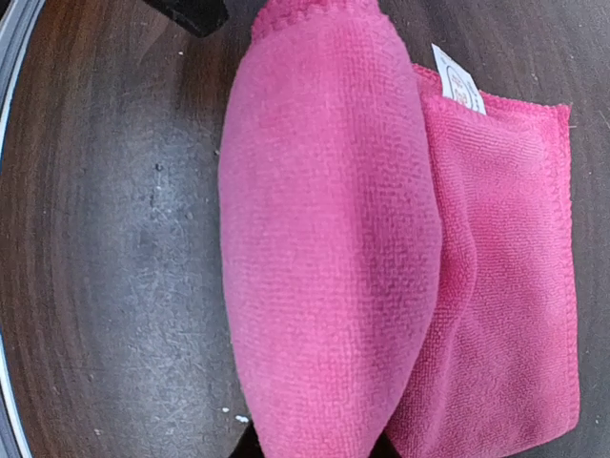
Q: Work out how far point 228,423 is from the camera's viewpoint. Answer in millimeters.
A: 106
Q: The thick roll near 329,239 vs the small white label near 457,86, which is nearer the lens?
A: thick roll
Q: Find the depth of point 566,262. Answer in millimeters.
A: 110
